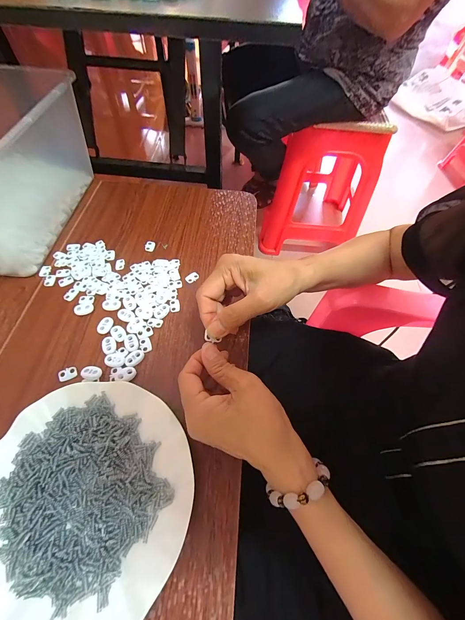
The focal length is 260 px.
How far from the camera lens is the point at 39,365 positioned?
0.973ft

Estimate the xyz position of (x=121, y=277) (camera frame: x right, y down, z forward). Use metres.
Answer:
(-0.155, -0.046, 0.363)

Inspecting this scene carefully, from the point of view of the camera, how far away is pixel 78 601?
0.19 metres

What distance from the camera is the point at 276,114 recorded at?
2.190ft

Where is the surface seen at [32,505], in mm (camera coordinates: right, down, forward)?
(-169, 164, 218)

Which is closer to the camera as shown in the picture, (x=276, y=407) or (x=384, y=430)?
(x=276, y=407)

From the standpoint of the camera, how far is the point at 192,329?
0.33 meters

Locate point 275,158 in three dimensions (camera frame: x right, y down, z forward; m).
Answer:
(0.139, -0.490, 0.835)

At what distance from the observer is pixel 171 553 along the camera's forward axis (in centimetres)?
20.1

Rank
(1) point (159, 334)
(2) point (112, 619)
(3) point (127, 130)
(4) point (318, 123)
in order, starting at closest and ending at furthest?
(2) point (112, 619) → (1) point (159, 334) → (4) point (318, 123) → (3) point (127, 130)

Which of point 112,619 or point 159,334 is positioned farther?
point 159,334

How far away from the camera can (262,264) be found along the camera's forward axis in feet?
0.84

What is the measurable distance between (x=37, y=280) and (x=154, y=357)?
0.21 metres

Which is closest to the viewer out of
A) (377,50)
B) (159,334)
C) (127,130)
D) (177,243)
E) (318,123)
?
(159,334)

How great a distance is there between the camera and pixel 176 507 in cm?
21.8

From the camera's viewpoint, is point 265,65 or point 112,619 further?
point 265,65

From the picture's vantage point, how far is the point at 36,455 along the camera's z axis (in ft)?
0.77

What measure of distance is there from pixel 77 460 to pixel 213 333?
0.561ft

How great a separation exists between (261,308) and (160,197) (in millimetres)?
328

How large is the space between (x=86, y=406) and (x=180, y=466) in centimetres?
11.1

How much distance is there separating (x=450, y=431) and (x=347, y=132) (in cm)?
78.3

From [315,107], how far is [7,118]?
0.66 metres

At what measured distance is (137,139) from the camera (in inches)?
66.05
